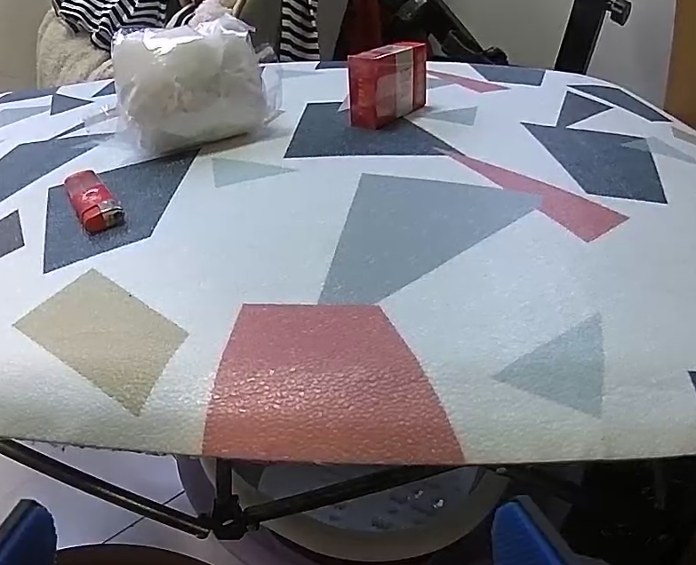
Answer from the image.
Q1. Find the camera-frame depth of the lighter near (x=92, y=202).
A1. About 28.8 cm.

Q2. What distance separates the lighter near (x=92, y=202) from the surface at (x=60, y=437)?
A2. About 16.0 cm.

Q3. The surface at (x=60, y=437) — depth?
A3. About 17.4 cm.

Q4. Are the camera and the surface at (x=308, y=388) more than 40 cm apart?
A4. No.

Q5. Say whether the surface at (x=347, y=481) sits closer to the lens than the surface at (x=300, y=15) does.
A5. Yes.

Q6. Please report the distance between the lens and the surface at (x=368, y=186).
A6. About 31.4 cm.

